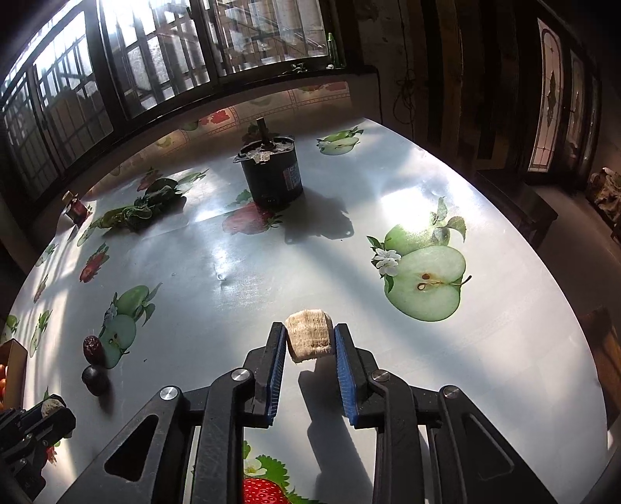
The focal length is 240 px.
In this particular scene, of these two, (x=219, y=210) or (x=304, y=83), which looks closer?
(x=219, y=210)

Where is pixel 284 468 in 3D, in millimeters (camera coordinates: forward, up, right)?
(89, -102, -11)

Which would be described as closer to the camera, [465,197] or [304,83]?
[465,197]

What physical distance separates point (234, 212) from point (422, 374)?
23.2 cm

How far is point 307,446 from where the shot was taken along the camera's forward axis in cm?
9.6

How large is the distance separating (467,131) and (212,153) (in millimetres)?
1032

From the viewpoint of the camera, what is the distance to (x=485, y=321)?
0.107 metres

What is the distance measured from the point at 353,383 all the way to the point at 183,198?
0.336 meters

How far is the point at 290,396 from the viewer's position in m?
0.116

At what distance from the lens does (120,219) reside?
11.27 inches

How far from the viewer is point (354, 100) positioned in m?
0.934

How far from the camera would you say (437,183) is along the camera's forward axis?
172 mm

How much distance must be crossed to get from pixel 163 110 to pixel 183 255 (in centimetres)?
123.1

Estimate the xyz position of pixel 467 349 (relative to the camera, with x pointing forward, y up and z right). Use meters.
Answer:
(0.107, -0.046, 0.091)

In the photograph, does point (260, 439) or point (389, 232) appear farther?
point (389, 232)

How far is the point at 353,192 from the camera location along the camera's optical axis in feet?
0.762

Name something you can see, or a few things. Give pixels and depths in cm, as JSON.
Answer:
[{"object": "black cylindrical can", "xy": [272, 175], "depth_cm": 21.4}]

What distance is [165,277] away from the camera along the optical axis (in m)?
0.199
